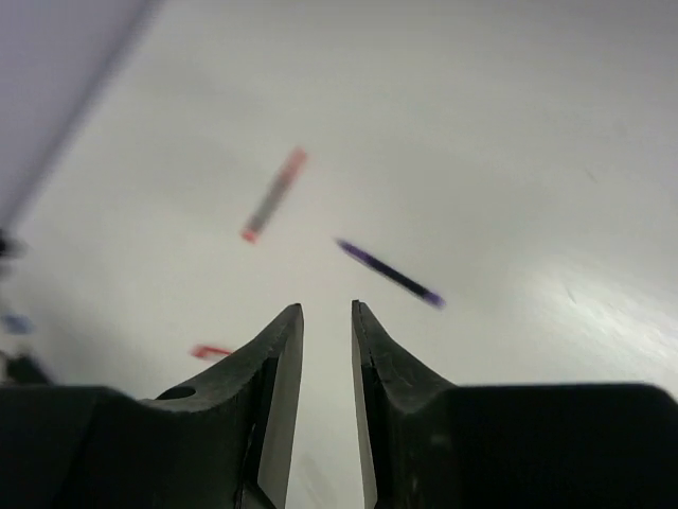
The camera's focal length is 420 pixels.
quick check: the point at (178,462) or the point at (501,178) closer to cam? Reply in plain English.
The point at (178,462) is closest.
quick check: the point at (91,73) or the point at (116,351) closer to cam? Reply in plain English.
The point at (116,351) is closest.
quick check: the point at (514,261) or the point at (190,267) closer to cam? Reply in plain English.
The point at (514,261) is closest.
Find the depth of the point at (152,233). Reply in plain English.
Somewhere near 0.535 m.
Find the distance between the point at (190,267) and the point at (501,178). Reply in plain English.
About 0.356 m apart.
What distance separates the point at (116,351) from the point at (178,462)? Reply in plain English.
Approximately 0.519 m.
